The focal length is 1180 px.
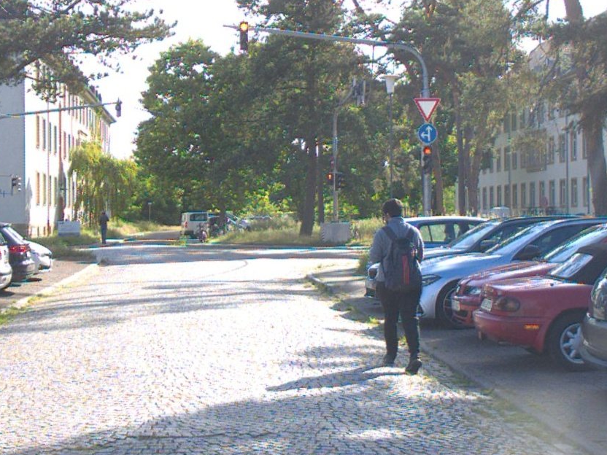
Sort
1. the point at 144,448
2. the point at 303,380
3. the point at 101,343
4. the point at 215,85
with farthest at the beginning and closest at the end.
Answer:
the point at 215,85 > the point at 101,343 > the point at 303,380 > the point at 144,448

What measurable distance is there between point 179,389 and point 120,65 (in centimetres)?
3145

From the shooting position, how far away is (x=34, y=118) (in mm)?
72525

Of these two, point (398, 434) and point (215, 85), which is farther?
point (215, 85)

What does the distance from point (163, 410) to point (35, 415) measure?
0.99 m

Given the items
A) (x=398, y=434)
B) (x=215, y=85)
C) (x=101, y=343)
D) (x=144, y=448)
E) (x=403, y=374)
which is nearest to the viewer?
(x=144, y=448)

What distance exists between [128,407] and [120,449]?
1516 millimetres

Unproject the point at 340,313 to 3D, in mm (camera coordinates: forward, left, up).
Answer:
(19683, -609, -1351)

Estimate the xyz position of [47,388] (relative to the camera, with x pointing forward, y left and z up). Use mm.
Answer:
(10472, 2294, -1377)

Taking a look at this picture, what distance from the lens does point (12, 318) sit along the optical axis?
1844cm

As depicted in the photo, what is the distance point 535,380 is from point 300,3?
52127 millimetres

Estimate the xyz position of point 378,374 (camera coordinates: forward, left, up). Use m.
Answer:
(11.72, -0.73, -1.38)

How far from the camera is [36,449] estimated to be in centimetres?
768

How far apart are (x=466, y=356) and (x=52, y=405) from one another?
5437mm

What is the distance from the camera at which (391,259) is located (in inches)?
491

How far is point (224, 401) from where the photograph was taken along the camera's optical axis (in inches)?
383

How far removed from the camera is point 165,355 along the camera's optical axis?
12784mm

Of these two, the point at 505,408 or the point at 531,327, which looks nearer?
the point at 505,408

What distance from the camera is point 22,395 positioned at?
1003 centimetres

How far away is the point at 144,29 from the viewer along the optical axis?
147 feet

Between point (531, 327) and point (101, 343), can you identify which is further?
point (101, 343)

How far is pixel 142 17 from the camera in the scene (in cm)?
3976

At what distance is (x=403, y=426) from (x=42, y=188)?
69.3 metres
